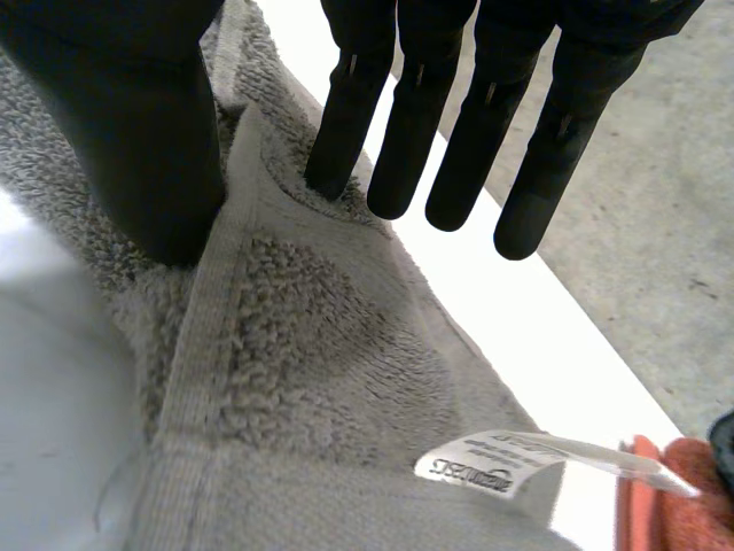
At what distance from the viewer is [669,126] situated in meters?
0.45

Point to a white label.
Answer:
(493,465)

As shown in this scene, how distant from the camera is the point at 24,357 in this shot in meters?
0.11

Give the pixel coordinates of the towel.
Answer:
[299, 346]

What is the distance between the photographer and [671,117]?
1.486 feet

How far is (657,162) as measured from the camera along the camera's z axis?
460mm

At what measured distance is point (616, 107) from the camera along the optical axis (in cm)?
47.9

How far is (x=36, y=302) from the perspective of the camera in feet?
0.39

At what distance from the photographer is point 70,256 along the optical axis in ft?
0.42

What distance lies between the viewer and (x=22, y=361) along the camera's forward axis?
11.2 cm
